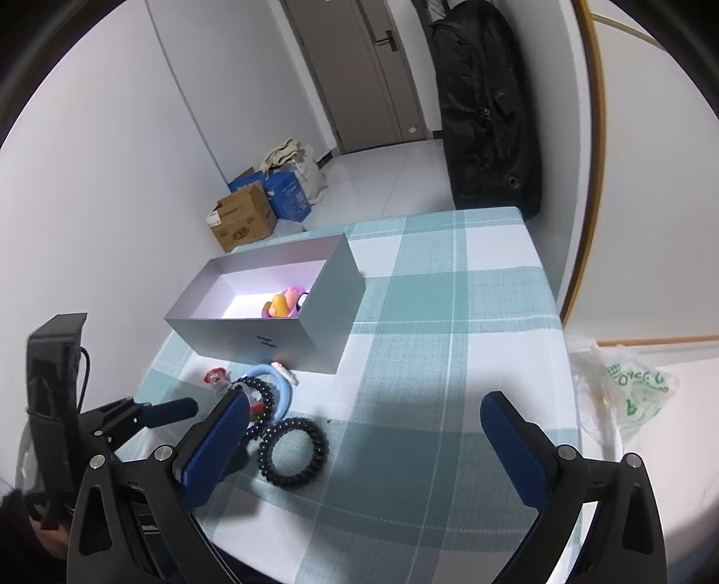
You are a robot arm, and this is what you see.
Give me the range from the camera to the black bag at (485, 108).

11.5 inches

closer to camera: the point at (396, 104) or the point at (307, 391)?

The point at (307, 391)

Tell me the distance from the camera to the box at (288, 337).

7.1 inches

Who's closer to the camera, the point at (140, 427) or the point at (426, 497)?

The point at (426, 497)

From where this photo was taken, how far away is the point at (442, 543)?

4.1 inches

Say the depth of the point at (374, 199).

54.9 inches

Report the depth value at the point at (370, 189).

59.8 inches

